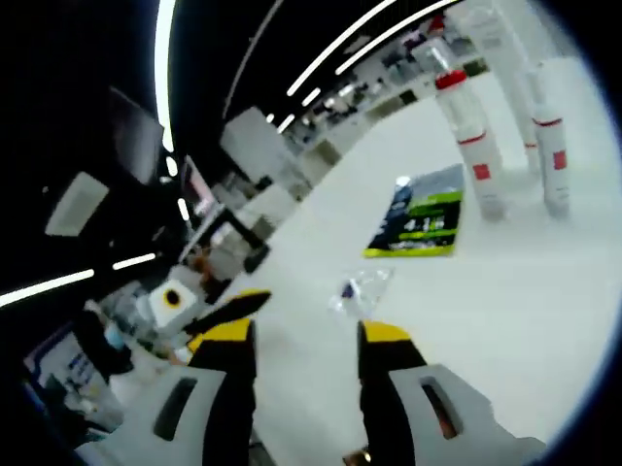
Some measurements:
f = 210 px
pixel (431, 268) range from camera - 19.0 centimetres
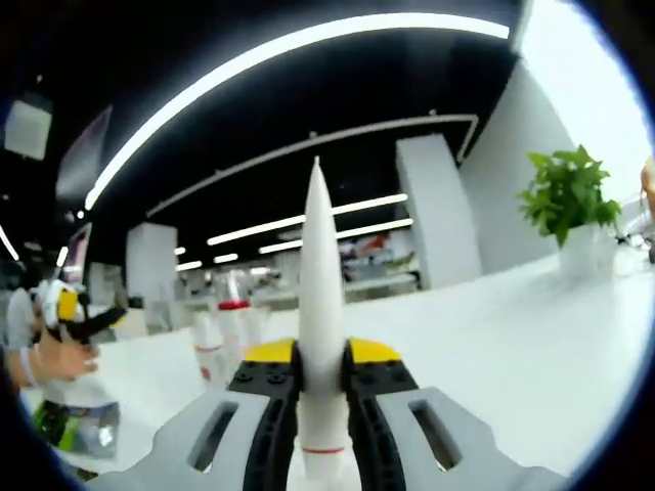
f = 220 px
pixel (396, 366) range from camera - 7.6 centimetres
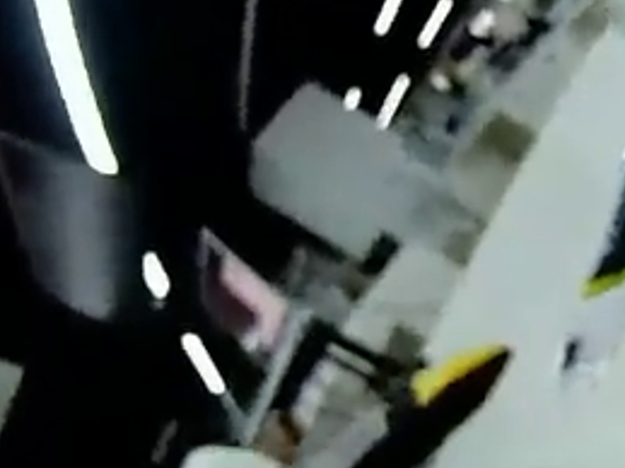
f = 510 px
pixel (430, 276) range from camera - 190.4 centimetres
